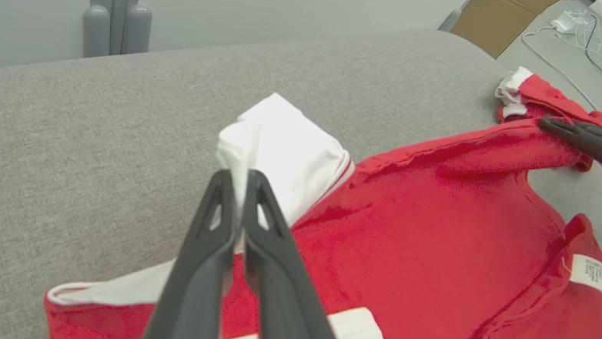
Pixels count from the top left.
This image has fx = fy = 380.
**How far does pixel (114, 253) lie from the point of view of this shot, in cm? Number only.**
19.0

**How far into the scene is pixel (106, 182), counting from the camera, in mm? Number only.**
212

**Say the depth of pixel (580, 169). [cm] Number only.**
49.8

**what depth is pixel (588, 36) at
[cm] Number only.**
272.6

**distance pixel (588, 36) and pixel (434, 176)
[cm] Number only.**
307.1

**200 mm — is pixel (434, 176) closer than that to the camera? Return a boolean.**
False

